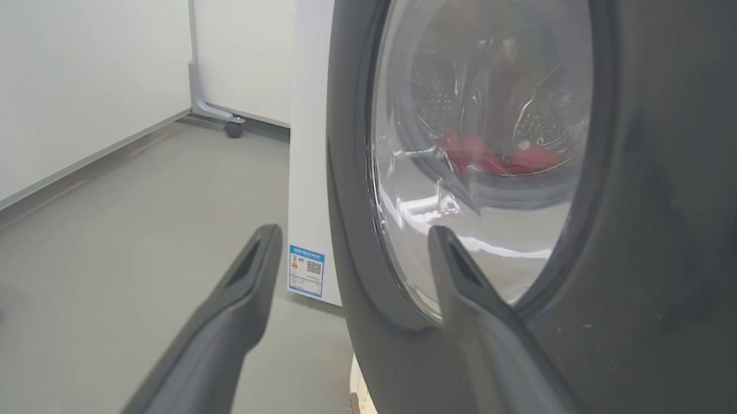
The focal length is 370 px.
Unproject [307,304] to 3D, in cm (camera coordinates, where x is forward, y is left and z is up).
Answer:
(66.6, 10.8, -17.1)

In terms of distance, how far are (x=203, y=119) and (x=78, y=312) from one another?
70.9cm

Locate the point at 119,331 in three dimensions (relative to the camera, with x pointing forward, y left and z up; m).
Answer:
(0.578, 0.388, -0.194)

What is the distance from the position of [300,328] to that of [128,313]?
0.922 ft

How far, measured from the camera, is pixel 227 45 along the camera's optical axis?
969 millimetres

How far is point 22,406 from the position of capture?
0.464 meters

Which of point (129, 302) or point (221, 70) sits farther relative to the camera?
point (221, 70)

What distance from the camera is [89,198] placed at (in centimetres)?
81.0

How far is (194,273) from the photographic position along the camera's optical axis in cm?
70.1

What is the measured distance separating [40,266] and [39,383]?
24.6 cm

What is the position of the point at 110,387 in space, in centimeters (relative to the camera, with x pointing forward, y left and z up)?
(50.9, 35.3, -24.8)

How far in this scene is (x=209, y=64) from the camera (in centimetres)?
100.9

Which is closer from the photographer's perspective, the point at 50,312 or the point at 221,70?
the point at 50,312

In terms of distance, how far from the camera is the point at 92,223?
751mm

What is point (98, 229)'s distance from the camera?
2.429 feet

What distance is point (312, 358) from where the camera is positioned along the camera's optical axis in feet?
1.950

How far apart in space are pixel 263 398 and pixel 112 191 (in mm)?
619

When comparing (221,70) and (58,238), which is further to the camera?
(221,70)

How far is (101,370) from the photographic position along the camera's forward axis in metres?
0.523

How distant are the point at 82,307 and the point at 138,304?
0.272 ft

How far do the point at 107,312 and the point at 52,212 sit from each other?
1.091 ft
